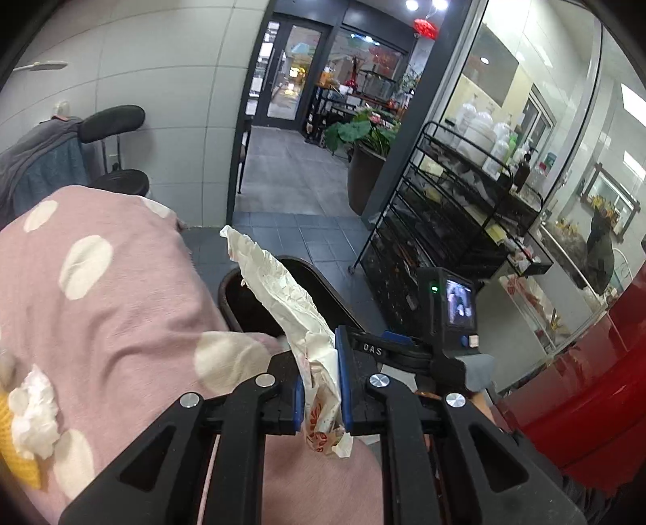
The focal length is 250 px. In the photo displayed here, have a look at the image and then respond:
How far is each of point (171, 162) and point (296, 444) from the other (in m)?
1.256

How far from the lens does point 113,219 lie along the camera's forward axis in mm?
200

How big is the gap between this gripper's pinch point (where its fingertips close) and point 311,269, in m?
0.383

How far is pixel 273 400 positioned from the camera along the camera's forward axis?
0.238 ft

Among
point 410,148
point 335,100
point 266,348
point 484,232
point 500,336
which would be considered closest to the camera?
point 266,348

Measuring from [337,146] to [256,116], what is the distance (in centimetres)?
258.4

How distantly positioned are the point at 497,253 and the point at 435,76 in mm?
1074

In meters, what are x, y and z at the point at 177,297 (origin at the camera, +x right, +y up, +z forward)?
(-0.122, -0.021, 0.180)

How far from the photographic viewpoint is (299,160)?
283.7 centimetres

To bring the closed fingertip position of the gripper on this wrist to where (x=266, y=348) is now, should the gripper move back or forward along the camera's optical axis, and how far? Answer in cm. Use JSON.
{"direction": "forward", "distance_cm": 6.5}

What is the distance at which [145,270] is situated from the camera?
181 mm

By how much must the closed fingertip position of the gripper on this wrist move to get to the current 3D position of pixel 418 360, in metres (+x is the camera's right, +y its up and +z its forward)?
(0.081, -0.041, 0.061)

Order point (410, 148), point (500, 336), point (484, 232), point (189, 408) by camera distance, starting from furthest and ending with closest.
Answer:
point (410, 148) > point (500, 336) > point (484, 232) > point (189, 408)

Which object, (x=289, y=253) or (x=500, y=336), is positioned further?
(x=289, y=253)

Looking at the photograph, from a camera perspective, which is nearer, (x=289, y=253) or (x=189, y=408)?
(x=189, y=408)

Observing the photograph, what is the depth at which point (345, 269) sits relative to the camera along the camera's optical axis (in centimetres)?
136.9

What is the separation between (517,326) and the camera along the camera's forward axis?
86.4 cm

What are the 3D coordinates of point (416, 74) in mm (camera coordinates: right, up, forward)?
(1605, 3444, 3079)

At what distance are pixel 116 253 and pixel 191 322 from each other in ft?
0.357

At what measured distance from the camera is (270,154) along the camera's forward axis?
2756 mm

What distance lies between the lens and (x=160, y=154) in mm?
889

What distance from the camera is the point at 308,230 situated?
1550mm

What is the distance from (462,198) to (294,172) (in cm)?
213.4

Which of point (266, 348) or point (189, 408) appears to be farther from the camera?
point (266, 348)

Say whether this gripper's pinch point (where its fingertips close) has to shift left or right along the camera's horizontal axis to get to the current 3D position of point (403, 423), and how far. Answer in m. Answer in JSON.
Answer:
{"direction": "right", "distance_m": 0.022}

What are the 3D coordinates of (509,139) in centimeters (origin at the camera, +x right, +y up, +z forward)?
(64.8, 46.5, 59.1)

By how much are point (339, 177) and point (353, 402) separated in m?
2.920
